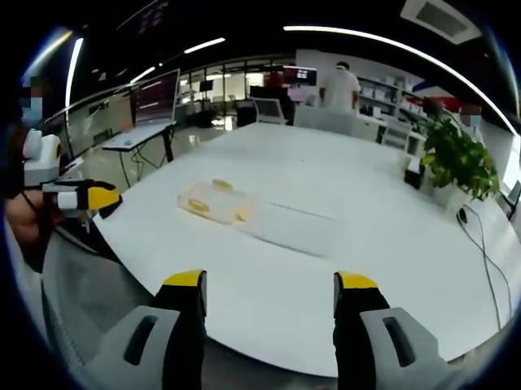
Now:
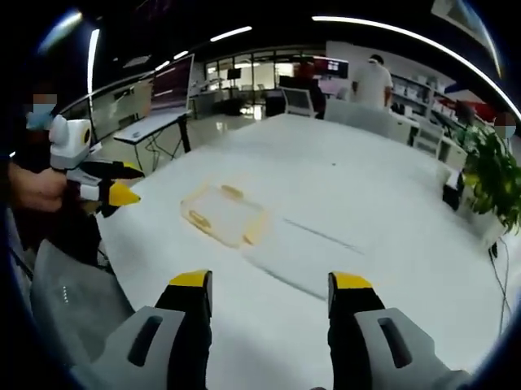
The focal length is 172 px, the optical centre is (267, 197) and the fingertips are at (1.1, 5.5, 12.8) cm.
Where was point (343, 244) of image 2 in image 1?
[320, 216]
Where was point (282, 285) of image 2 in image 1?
[272, 246]
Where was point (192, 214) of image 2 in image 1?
[191, 202]
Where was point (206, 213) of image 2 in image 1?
[204, 200]
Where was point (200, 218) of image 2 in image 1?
[200, 205]
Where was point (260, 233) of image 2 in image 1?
[250, 213]
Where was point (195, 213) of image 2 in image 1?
[195, 201]
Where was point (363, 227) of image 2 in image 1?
[335, 204]
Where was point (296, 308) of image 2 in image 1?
[288, 262]
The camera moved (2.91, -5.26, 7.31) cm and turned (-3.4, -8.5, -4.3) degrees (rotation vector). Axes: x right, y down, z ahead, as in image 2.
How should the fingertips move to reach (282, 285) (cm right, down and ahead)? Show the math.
Same point in image 1: (272, 246)
Lens distortion: too large to triangulate
Estimated depth ≈ 22.1 cm
Right of the camera ≈ 2.2 cm
Down from the camera ≈ 12.6 cm
Offset = (right, down, depth) − fingertips = (2.2, 12.6, 22.1) − (1.1, 5.5, 12.8) = (1.1, 7.1, 9.3) cm
Would the fingertips close on that exact spot? no
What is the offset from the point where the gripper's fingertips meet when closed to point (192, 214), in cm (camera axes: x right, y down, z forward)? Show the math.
Same point in image 1: (191, 202)
Lens distortion: small
Corrected for the turn = (191, 202) rotated by (3.4, 8.5, 4.3) degrees = (220, 187)
Disparity in x = 220 − 192 = 28 px
Pixels from centre = 220 − 267 = -47 px
Depth = (focal length × move right − pixels from centre × move ahead) / disparity = (172 × 2.91 − (-47) × 7.31) / 28 = (500.52 − (-343.57)) / 28 = 844.09 / 28 = 30.1 cm
Right of the camera ≈ -14.1 cm
Down from the camera ≈ 3.2 cm
Offset = (right, down, depth) − fingertips = (-14.1, 3.2, 30.1) − (1.1, 5.5, 12.8) = (-15.2, -2.3, 17.3) cm
Would the fingertips close on that exact spot? no
